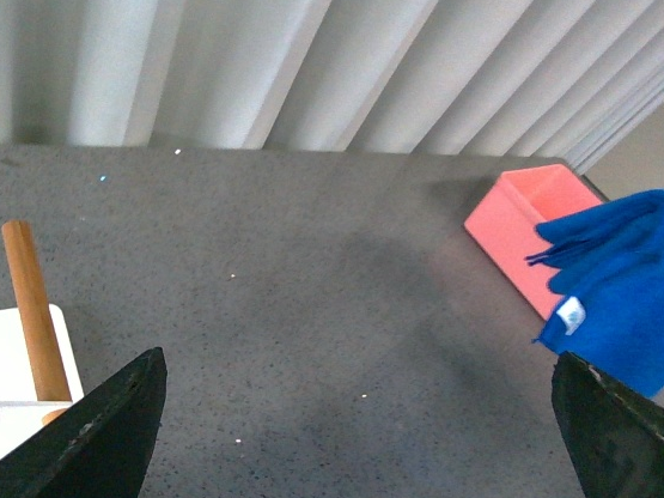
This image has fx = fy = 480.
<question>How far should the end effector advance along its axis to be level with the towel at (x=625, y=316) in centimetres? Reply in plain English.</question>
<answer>Around 20.8cm forward.</answer>
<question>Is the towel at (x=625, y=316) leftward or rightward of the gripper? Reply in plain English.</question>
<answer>Right, as far as I can tell.</answer>
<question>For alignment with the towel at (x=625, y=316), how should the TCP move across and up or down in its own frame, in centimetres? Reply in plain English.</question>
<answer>Move 22.3cm right and 13.6cm down.</answer>
